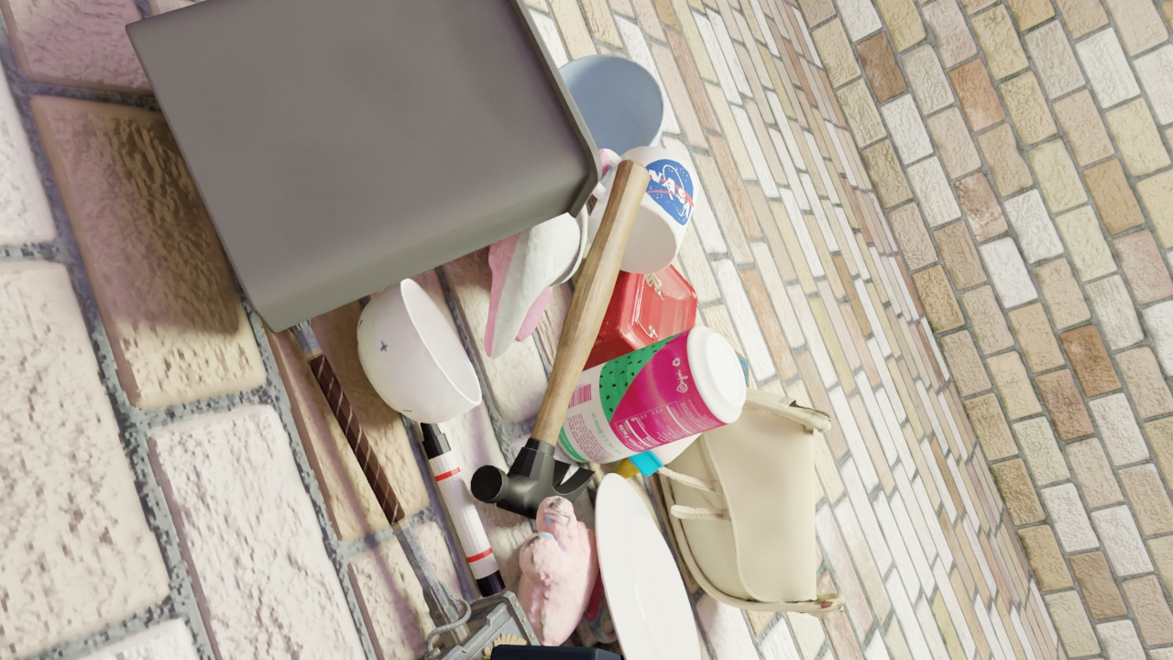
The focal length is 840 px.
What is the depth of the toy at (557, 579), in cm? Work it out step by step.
Opposite edges: (561, 496), (554, 646)
Real size across the line of sight ~ 11.4 cm
Apparent size = sqrt((561 - 554)**2 + (646 - 496)**2) = 150 px
Depth = focal length * real size / apparent size = 840 * 11.4 / 150 = 63.8 cm
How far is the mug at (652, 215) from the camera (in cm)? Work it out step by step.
Opposite edges: (668, 149), (621, 270)
Real size across the line of sight ~ 12.8 cm
Apparent size = sqrt((668 - 621)**2 + (270 - 149)**2) = 130 px
Depth = focal length * real size / apparent size = 840 * 12.8 / 130 = 82.7 cm
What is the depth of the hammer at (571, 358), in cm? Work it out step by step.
Opposite edges: (648, 172), (494, 505)
Real size across the line of sight ~ 30.2 cm
Apparent size = sqrt((648 - 494)**2 + (505 - 172)**2) = 367 px
Depth = focal length * real size / apparent size = 840 * 30.2 / 367 = 69.1 cm
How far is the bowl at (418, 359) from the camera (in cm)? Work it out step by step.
Opposite edges: (380, 292), (446, 422)
Real size across the line of sight ~ 10.4 cm
Apparent size = sqrt((446 - 380)**2 + (422 - 292)**2) = 146 px
Depth = focal length * real size / apparent size = 840 * 10.4 / 146 = 59.8 cm
